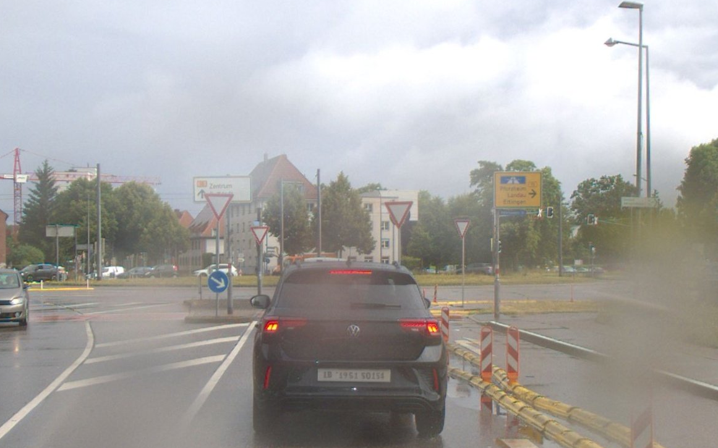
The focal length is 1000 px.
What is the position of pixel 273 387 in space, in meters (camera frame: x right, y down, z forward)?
(-0.73, 1.34, 8.52)

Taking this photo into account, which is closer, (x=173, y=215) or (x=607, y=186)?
(x=173, y=215)

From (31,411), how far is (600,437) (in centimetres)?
595

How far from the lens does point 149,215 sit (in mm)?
26768

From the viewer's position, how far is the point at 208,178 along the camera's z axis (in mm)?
31191

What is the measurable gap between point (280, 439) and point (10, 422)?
3124mm

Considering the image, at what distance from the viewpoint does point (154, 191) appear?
26584mm

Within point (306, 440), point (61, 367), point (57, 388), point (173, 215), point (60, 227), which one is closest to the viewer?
point (306, 440)

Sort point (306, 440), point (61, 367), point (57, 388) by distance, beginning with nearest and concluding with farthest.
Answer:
point (306, 440) < point (57, 388) < point (61, 367)

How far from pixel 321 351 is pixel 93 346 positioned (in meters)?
12.1

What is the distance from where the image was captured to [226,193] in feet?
102

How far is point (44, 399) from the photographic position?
38.3 feet

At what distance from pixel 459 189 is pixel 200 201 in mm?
8549

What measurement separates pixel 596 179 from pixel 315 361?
24.4m

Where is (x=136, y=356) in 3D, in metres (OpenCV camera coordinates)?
(-3.89, 2.20, 17.25)

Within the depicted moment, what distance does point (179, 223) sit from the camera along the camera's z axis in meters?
30.9

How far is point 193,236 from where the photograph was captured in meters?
31.0

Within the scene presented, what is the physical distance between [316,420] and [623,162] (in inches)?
963

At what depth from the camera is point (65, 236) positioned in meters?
72.8

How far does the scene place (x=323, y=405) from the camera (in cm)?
838

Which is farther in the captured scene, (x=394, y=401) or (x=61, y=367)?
(x=61, y=367)

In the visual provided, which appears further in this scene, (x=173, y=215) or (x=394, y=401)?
(x=173, y=215)

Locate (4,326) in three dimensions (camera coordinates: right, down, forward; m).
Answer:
(-9.85, 2.71, 27.39)
